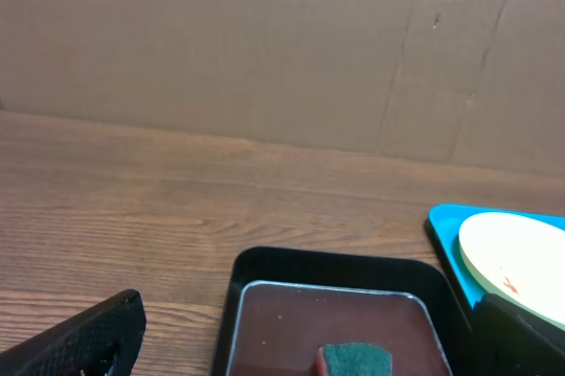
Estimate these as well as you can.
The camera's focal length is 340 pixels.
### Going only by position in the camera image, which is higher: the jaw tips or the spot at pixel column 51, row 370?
The jaw tips are higher in the camera image.

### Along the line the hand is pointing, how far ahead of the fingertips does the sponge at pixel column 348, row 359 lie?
Estimated 8.7 cm.

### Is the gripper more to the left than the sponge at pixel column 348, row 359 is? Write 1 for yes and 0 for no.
1

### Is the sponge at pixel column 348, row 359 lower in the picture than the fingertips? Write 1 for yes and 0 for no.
1.

